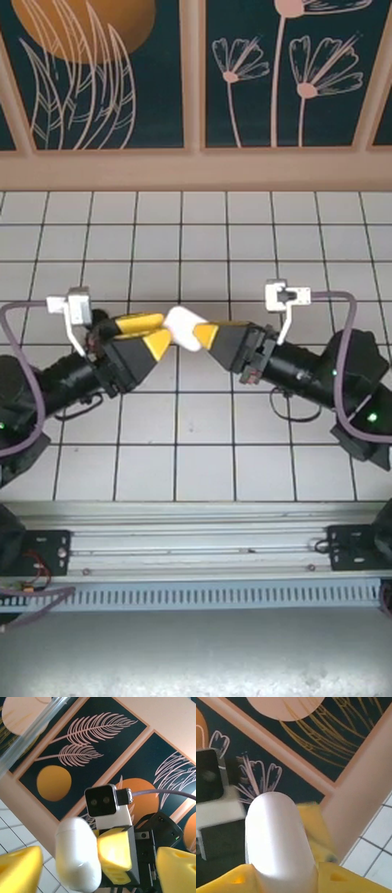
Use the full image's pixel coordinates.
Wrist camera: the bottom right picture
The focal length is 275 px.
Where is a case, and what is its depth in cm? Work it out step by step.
Position in the image: (278, 864)
Opposite edges: (257, 872), (315, 862)
Size in the image = √((315 - 257)² + (872 - 862)²) = 59 px
True size ≈ 1.9 cm
Depth = focal length · true size / size in the image = 275 · 1.9 / 59 = 8.9 cm
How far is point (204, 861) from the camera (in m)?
0.182
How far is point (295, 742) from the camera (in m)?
0.732
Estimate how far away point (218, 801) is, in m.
0.213
